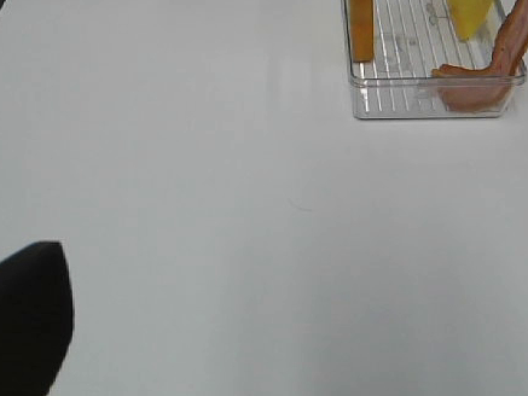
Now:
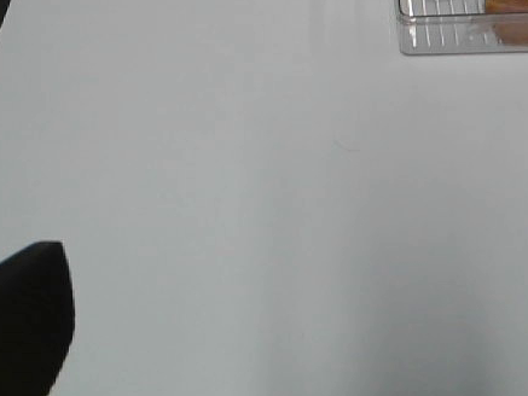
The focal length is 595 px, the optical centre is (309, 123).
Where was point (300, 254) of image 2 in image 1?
[251, 312]
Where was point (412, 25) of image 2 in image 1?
[364, 88]
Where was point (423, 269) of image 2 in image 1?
[377, 326]
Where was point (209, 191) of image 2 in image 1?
[160, 249]
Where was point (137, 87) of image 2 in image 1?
[91, 148]
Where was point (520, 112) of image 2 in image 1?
[468, 173]
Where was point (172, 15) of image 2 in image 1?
[131, 80]
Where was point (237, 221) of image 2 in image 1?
[187, 279]
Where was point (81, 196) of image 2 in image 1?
hidden
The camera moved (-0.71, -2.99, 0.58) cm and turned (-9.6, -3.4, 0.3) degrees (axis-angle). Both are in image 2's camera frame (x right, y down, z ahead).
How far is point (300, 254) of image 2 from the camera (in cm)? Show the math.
Same point in image 1: (251, 312)
Lens distortion: small
Corrected for the turn = (251, 312) rotated by (9.6, 3.4, -0.3) degrees = (289, 207)
Shift in y = 207 - 254 = -47 px
Pixels from centre = 207 - 123 = 84 px
Depth = (focal length * move down - pixels from centre * move ahead) / shift = (595 * (-2.99) - 84 * 0.58) / (-47) = (-1779.05 - 48.72) / (-47) = -1827.77 / (-47) = 38.9 cm
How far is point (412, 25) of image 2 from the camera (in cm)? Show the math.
Same point in image 1: (364, 88)
Lens distortion: small
Corrected for the turn = (364, 88) rotated by (9.6, 3.4, -0.3) degrees = (401, -15)
Shift in y = -15 - 25 = -40 px
Pixels from centre = -15 - 123 = -138 px
Depth = (focal length * move down - pixels from centre * move ahead) / shift = (595 * (-2.99) - (-138) * 0.58) / (-40) = (-1779.05 - (-80.04)) / (-40) = -1699.01 / (-40) = 42.5 cm
